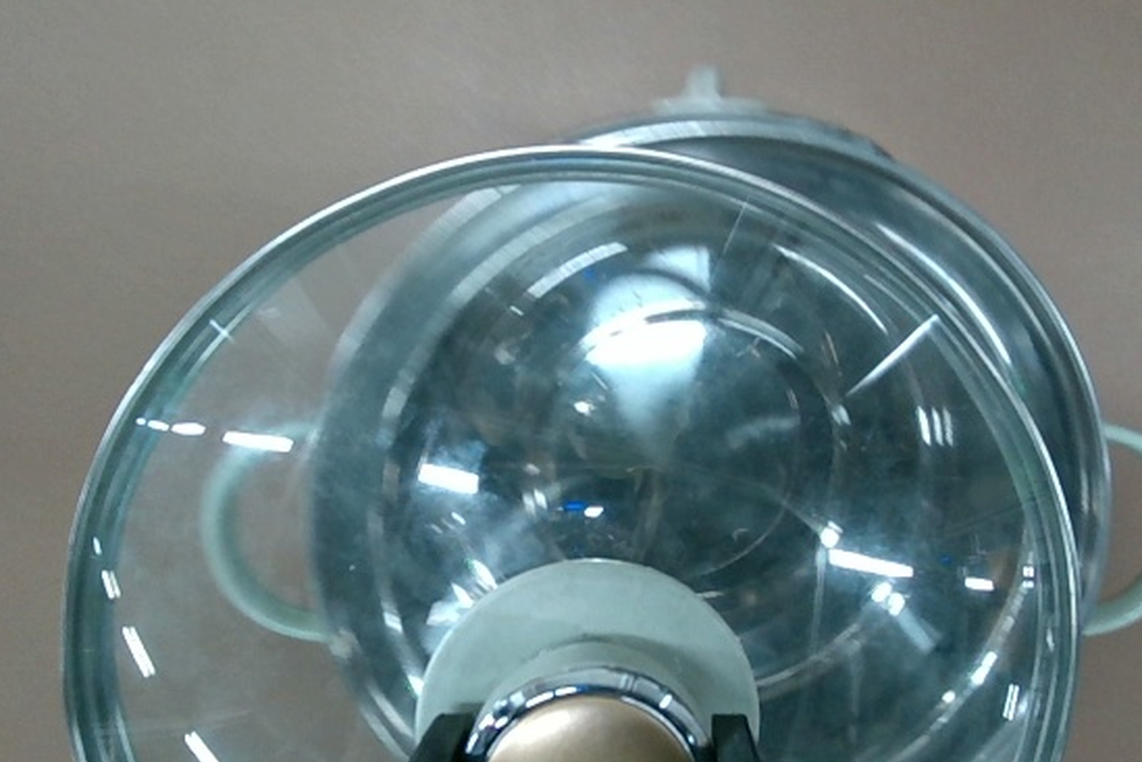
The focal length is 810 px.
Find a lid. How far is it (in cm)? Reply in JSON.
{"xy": [512, 365], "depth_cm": 20.5}
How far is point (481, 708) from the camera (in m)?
0.16
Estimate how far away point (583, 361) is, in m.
0.21
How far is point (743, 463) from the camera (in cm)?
22.0
